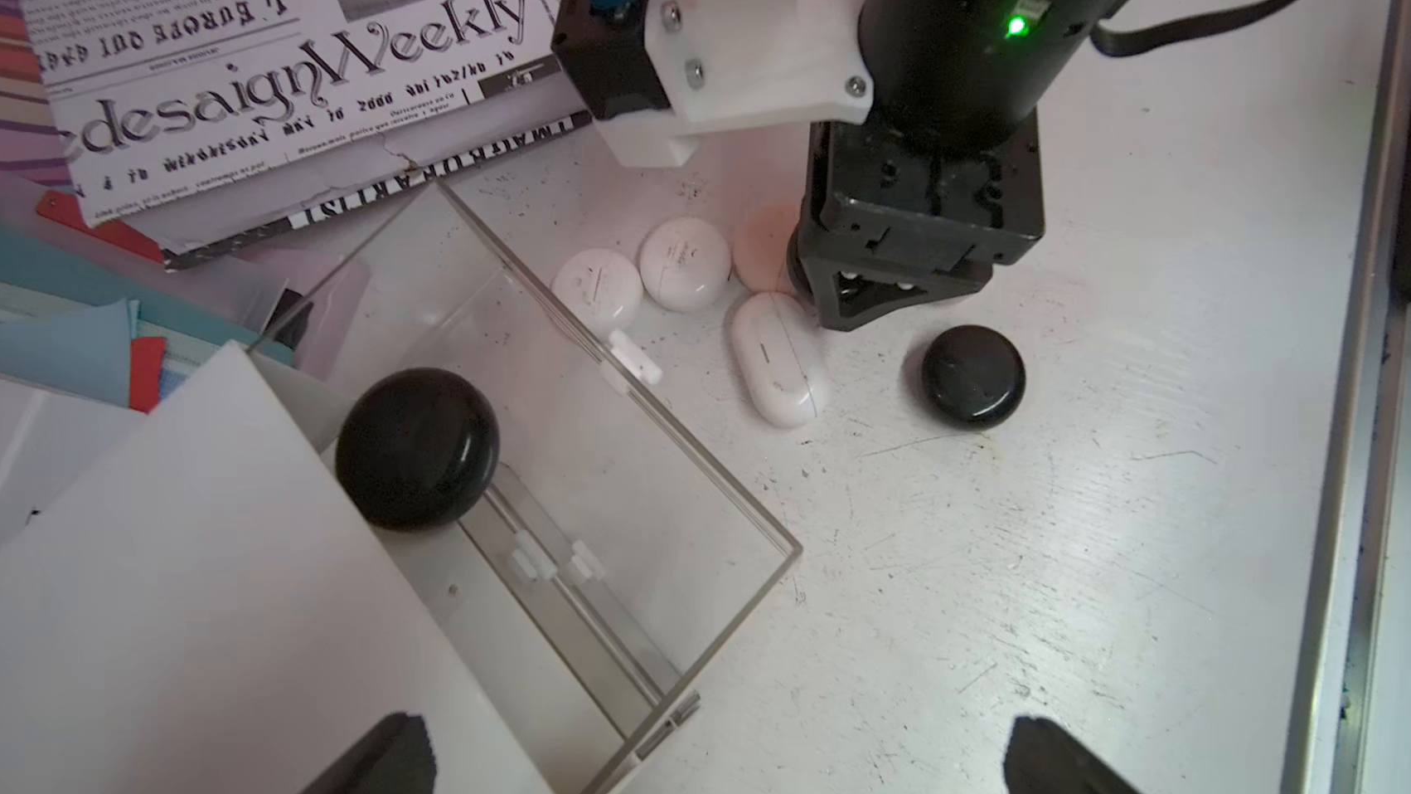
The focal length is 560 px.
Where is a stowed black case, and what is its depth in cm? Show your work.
Location: (418, 450)
Endpoints: (372, 385), (465, 513)
Size in pixels = √((465 - 372)² + (513 - 385)²) = 158 px
Actual size ≈ 4.8 cm
Distance from the camera = focal length · actual size / size in pixels = 560 · 4.8 / 158 = 17.0 cm
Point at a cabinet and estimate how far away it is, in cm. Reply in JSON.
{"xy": [204, 636], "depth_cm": 13.3}
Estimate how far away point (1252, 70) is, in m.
0.306
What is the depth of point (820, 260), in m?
0.199
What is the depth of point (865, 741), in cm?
24.0
